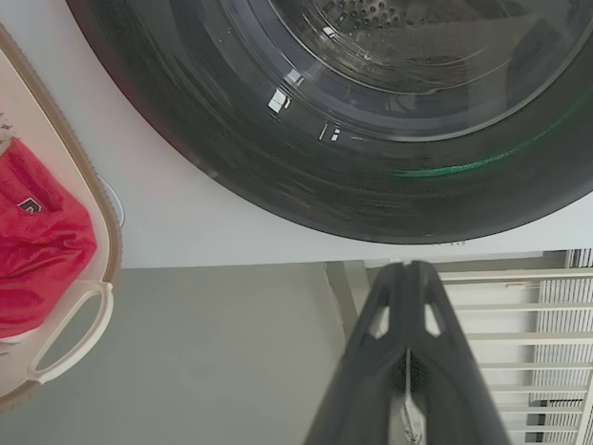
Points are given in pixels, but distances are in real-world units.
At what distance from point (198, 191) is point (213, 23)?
16.1cm

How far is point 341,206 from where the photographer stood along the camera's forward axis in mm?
456

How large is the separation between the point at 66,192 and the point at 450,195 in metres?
0.37

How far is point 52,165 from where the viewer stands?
1.639 ft

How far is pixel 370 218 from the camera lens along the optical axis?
45.7 cm

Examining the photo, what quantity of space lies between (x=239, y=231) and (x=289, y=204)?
0.08 m

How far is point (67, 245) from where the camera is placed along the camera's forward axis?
51.4cm

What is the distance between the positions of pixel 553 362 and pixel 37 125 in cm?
204.5

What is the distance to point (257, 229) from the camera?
509 mm

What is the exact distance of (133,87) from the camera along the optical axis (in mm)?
419

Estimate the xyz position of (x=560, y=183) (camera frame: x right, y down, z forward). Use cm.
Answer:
(23.8, -3.6, 38.5)

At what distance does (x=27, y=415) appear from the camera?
0.65 meters

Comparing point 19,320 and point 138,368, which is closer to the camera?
point 19,320

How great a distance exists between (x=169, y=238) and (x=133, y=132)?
0.396ft

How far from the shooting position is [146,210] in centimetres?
51.9

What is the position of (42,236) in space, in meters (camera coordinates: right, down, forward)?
(-0.238, 0.014, 0.504)

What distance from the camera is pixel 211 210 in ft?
1.66

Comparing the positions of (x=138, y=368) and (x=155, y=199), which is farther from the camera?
(x=138, y=368)

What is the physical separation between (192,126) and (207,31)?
8.0 centimetres

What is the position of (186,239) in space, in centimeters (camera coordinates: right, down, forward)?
(-11.3, 1.9, 53.2)
